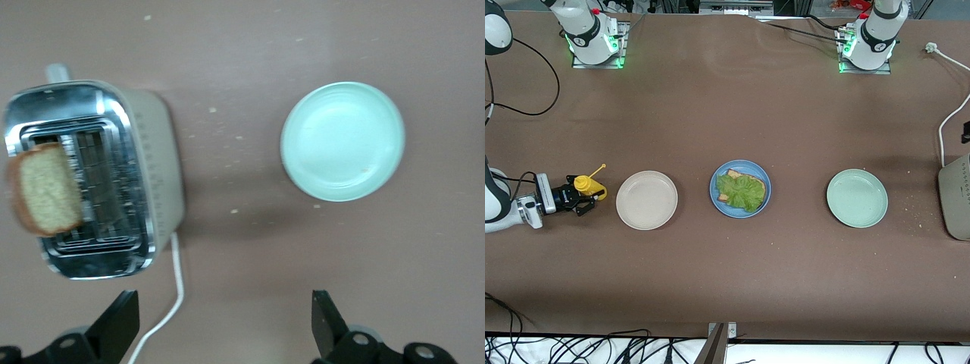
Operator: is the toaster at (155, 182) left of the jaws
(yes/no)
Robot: yes
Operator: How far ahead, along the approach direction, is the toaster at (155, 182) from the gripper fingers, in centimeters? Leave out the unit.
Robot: 22.5
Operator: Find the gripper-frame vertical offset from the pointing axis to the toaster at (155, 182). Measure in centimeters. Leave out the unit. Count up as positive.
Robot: 4.7
